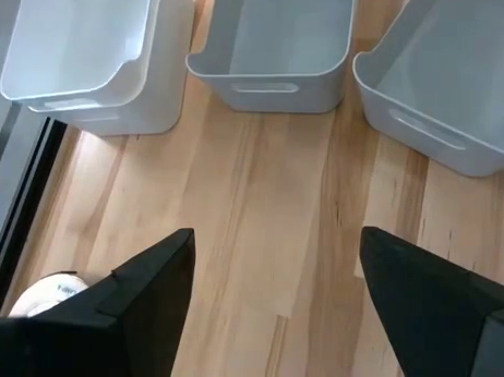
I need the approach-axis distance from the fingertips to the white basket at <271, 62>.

approximately 0.300 metres

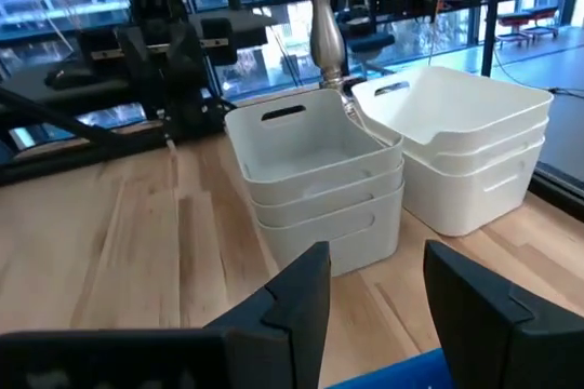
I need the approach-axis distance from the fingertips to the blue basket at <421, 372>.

approximately 0.050 metres

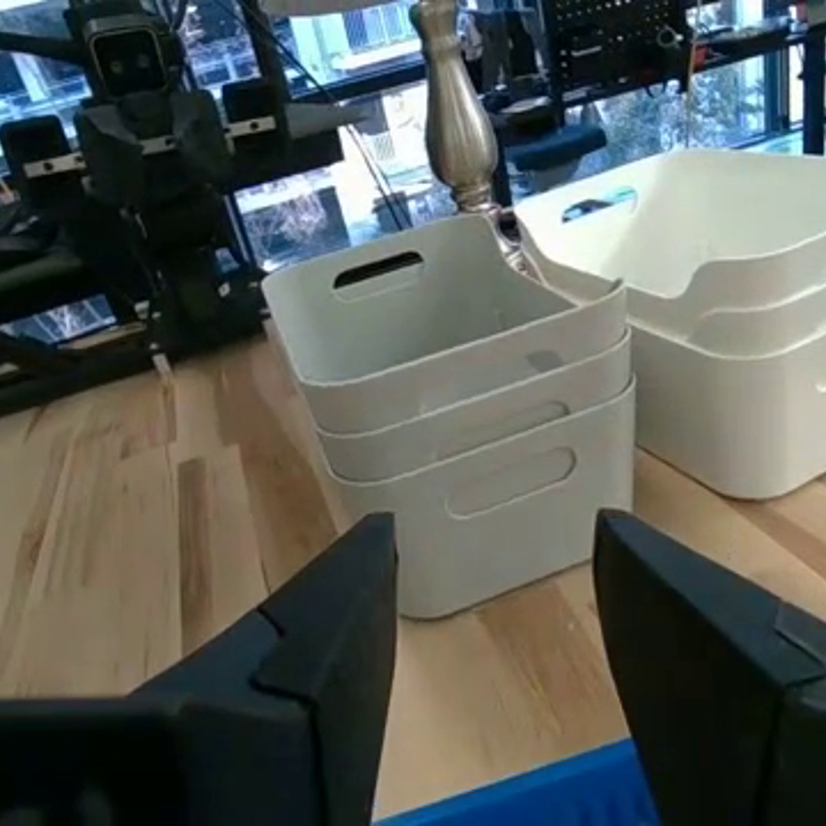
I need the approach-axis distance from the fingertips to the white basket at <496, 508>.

approximately 0.182 metres

